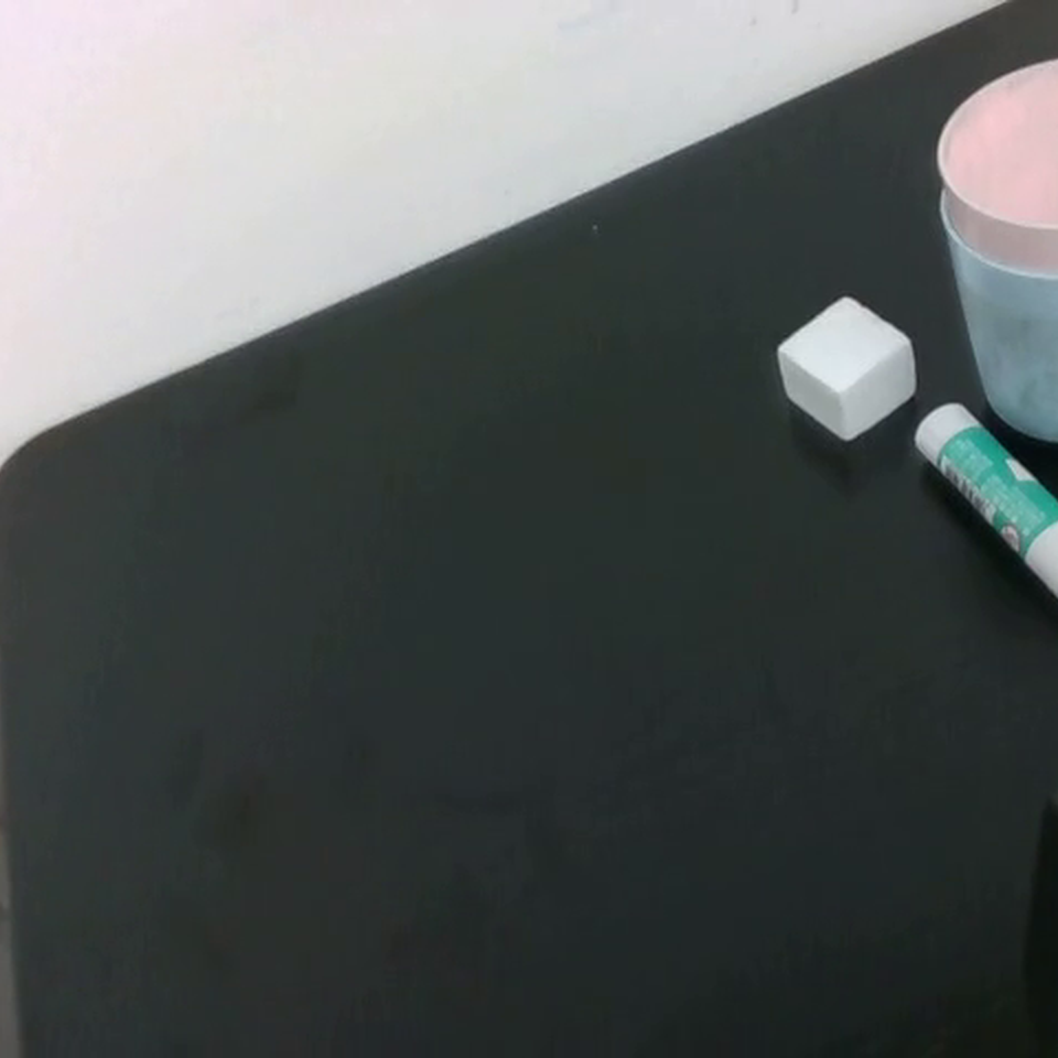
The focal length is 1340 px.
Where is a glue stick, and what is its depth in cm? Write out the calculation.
Pixel: (1056, 545)
Opposite edges: (997, 530), (1042, 485)
Apparent size = √((1042 - 997)² + (530 - 485)²) = 64 px
Actual size ≈ 2.0 cm
Distance = focal length × actual size / apparent size = 1340 × 2.0 / 64 = 41.9 cm
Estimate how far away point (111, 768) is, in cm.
47.2
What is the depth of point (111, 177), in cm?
54.4
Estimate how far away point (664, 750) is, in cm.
42.1
